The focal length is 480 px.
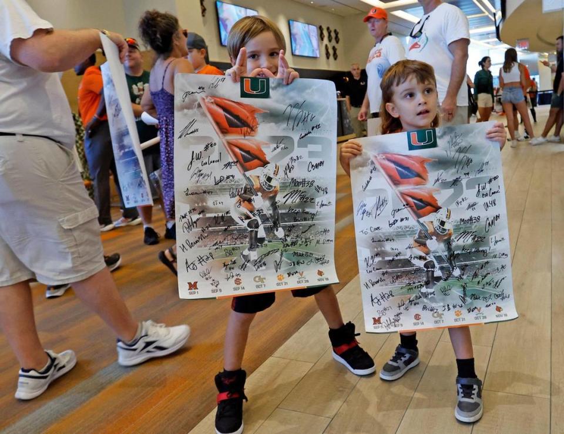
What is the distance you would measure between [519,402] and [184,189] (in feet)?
3.41

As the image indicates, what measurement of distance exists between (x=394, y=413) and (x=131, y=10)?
20.1 feet

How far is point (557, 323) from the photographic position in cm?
165

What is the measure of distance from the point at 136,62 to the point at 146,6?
3332 mm

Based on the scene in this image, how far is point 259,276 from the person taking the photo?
121 centimetres

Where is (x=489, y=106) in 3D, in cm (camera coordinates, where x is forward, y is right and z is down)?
(742, 324, -172)

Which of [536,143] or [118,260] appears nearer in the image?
[118,260]

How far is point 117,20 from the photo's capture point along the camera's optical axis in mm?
6043

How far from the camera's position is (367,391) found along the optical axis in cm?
139

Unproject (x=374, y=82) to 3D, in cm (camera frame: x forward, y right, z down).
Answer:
(299, 58, -85)

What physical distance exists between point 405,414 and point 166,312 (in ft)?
4.20

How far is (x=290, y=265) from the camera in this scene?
47.9 inches

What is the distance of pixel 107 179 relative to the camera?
3.87 m

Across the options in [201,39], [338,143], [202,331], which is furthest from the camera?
[338,143]

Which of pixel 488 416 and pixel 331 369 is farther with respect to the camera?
pixel 331 369

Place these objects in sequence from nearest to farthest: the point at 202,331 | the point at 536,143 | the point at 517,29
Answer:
the point at 202,331
the point at 536,143
the point at 517,29

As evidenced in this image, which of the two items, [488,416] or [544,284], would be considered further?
[544,284]

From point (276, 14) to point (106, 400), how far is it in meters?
9.62

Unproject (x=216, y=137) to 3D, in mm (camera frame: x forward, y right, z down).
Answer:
(1160, -160, -194)

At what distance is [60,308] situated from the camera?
241cm

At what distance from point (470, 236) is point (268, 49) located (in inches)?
28.7

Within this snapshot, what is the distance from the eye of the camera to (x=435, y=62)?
2.27 metres

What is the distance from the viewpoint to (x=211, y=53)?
7.78 metres
